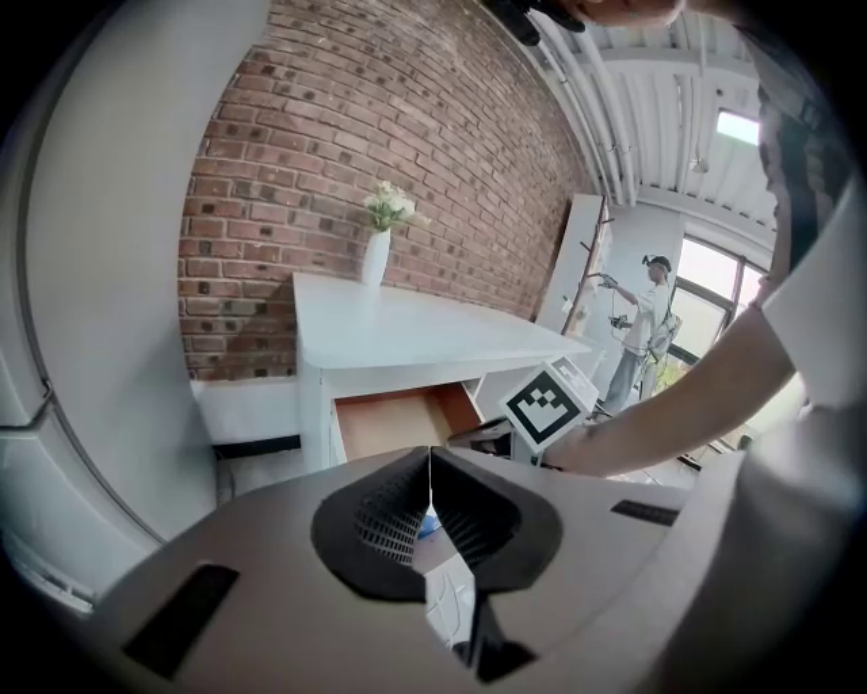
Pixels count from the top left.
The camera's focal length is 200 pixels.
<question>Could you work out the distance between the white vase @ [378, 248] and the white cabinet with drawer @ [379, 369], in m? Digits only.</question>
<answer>0.495</answer>
